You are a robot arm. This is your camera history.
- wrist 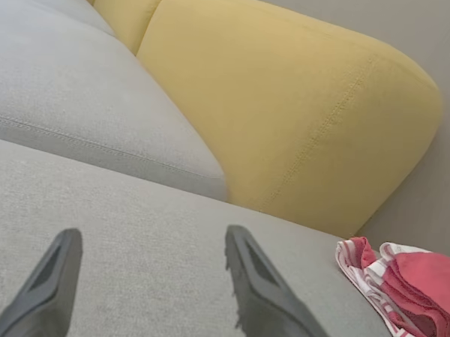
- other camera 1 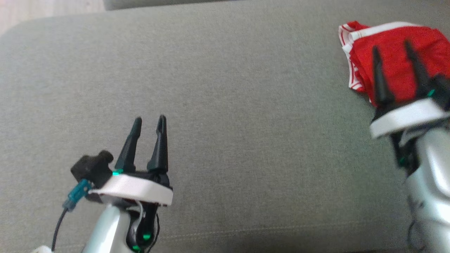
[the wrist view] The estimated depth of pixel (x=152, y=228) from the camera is 0.345 meters.
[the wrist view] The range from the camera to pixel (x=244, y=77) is 0.897 meters.
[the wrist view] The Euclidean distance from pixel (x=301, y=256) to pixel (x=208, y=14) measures 0.893 meters.
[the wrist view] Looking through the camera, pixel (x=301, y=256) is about 0.464 meters away.
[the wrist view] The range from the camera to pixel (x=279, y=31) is 0.876 meters.
